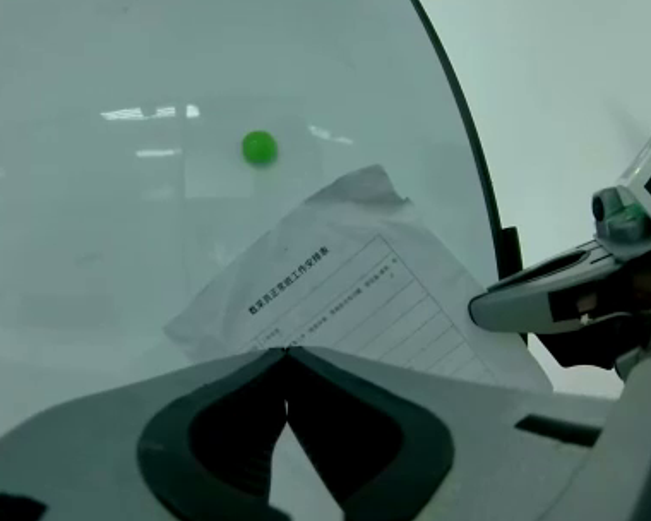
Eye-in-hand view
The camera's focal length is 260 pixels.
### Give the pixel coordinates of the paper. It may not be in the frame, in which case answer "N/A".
(345, 292)

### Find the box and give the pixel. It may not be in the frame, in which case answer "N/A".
N/A

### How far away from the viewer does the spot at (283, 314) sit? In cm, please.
20.3

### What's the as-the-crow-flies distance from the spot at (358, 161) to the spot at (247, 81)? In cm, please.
13.9

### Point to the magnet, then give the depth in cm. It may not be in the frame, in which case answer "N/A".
(259, 148), 20.7 centimeters

